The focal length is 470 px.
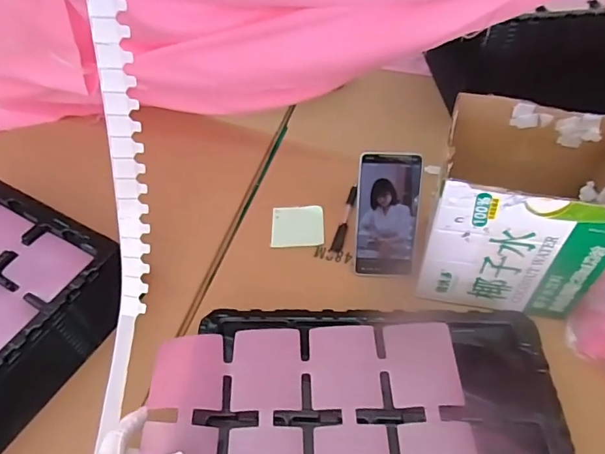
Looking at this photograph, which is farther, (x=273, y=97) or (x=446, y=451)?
(x=273, y=97)

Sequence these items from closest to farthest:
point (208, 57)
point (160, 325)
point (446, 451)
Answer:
point (446, 451) < point (160, 325) < point (208, 57)

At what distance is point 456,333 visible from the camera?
0.678 m

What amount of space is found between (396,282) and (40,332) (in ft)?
1.408

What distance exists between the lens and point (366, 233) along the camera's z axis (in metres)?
0.611

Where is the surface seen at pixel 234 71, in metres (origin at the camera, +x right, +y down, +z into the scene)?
(-0.100, -0.227, 0.691)

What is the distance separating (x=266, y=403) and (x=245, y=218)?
0.313 m

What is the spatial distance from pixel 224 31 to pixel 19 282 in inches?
15.96

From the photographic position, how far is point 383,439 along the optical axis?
0.459 m

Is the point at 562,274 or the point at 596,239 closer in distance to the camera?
the point at 596,239

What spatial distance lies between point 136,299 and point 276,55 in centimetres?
38.1

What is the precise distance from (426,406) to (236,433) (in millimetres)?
190

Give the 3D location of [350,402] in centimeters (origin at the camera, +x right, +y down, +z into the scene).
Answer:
(4.8, 17.7, 47.9)

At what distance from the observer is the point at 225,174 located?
75.2cm

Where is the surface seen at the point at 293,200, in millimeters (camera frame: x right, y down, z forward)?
(-14, -41, 737)

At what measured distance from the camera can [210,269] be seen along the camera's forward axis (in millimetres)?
666

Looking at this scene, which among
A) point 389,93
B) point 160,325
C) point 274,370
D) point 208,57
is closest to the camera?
point 274,370

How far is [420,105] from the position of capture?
880 millimetres

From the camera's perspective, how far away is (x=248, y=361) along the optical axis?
510mm

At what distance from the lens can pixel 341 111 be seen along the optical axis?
885 mm

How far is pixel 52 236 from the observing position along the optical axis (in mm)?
588

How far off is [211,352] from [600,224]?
412mm

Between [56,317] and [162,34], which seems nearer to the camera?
[56,317]
